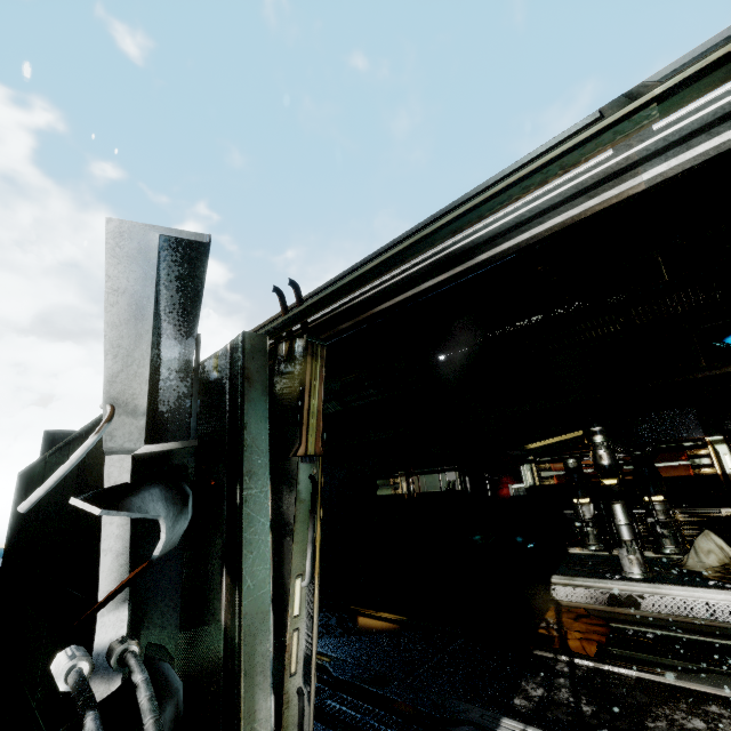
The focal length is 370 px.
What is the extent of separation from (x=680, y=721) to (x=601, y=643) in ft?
4.41

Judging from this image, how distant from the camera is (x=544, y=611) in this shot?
583 cm

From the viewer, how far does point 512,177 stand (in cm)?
113

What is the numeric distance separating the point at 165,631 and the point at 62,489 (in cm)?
337

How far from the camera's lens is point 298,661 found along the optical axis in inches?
67.2

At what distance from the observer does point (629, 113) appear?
0.95 m

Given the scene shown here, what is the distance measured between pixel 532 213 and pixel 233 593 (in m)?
2.98

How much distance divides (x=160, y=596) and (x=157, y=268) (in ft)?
5.53

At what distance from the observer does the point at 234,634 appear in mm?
1598

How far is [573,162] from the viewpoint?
1.08m

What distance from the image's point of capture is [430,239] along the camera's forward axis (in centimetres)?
137

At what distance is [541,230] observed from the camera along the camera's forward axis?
9.40 ft

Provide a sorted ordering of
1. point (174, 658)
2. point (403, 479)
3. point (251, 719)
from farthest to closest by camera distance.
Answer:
point (403, 479) → point (174, 658) → point (251, 719)

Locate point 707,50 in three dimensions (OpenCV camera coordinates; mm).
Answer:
(1579, -1453, 1688)

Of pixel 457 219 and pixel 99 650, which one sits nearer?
pixel 457 219

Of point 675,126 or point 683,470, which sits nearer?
point 675,126

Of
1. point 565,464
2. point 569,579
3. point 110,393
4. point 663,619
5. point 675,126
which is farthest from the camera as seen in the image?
point 565,464

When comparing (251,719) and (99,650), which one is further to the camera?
(251,719)

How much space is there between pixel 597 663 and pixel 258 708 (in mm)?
4667

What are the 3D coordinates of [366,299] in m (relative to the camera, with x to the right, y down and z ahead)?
(0.01, -0.66, 3.69)

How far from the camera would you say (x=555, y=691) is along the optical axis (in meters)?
3.90

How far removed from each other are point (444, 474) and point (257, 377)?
9.19m

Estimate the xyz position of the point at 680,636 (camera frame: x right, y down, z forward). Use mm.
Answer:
(4123, 3554, 4789)
